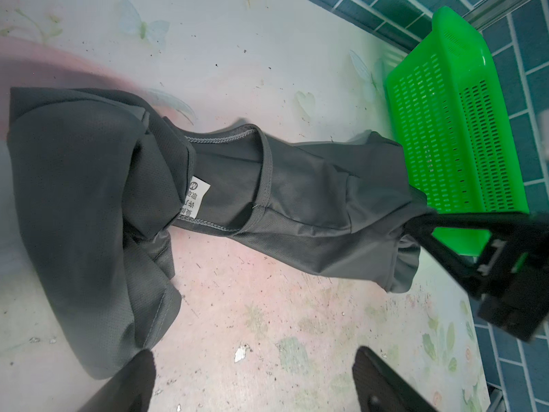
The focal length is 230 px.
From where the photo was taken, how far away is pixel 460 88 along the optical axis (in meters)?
0.53

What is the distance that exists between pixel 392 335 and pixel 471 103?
46.2 cm

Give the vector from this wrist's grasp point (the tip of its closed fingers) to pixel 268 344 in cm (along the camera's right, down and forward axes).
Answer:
(0.3, 7.4, 13.6)

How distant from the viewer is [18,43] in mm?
148

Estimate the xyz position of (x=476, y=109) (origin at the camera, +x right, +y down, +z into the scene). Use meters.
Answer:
(0.398, -0.177, 0.516)

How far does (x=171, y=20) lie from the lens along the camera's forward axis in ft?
0.73

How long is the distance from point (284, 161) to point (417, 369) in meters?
0.39

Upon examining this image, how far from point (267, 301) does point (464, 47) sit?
0.56m

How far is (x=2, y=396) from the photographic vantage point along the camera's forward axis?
111 mm

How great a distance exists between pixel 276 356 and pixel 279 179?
0.557 feet

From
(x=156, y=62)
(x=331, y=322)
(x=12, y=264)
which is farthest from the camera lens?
(x=331, y=322)

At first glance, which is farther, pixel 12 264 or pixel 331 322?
pixel 331 322

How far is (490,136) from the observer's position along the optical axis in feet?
1.66

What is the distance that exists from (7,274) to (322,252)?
0.25m

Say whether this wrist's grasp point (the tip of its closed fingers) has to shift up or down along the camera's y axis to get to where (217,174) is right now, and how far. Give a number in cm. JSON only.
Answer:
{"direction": "up", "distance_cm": 8.3}

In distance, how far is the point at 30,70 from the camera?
0.488ft

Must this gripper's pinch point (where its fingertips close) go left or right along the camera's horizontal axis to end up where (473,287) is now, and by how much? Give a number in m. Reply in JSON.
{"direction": "right", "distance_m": 0.152}

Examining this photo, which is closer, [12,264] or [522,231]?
[12,264]

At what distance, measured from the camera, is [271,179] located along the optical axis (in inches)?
9.10

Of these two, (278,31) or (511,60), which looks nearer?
(278,31)

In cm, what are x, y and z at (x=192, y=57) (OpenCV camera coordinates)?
(-8.2, -13.4, 22.8)

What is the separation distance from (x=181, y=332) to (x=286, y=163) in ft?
0.58

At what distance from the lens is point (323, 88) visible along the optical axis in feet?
1.15

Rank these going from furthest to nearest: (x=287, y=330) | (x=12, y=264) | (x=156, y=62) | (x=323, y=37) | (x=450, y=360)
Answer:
(x=450, y=360) → (x=323, y=37) → (x=287, y=330) → (x=156, y=62) → (x=12, y=264)

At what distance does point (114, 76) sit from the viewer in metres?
0.18

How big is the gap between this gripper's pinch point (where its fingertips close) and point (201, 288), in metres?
0.12

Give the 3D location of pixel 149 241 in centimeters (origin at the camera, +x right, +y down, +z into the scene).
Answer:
(-9.2, 2.5, 15.9)
